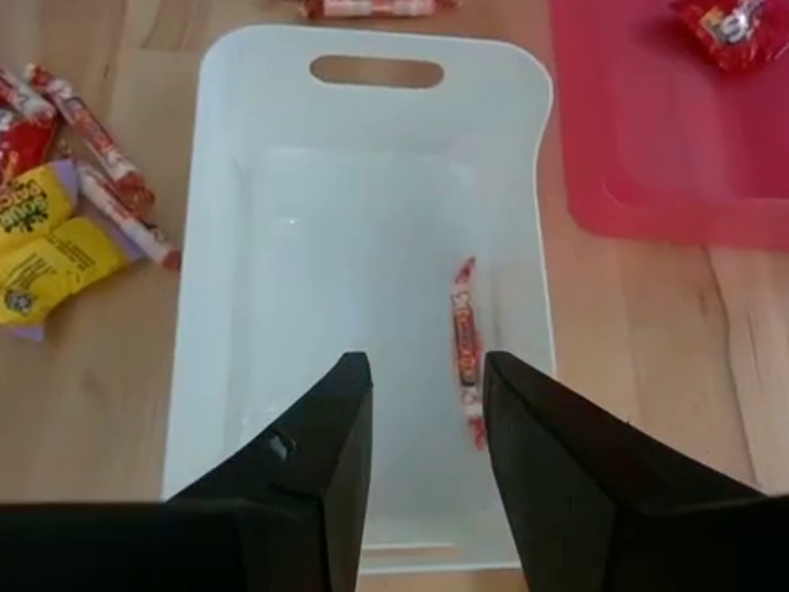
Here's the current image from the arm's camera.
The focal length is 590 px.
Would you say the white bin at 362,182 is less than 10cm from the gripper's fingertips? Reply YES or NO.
NO.

